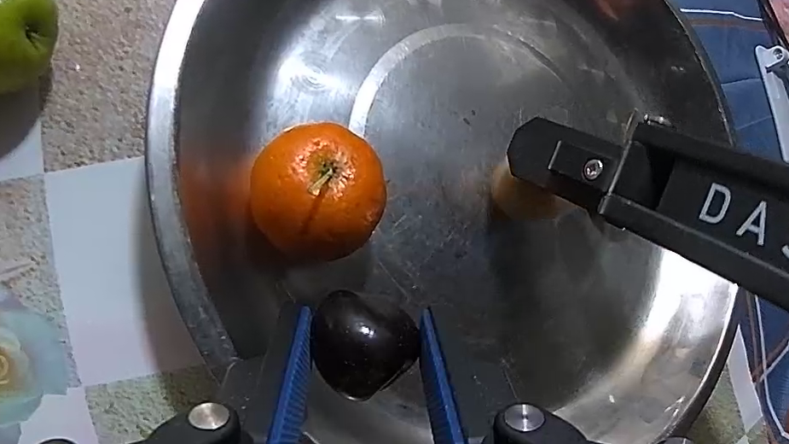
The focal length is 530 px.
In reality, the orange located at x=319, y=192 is 35 mm wide.
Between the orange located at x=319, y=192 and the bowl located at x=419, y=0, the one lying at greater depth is the bowl.
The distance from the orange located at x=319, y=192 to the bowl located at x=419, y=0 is 100 mm.
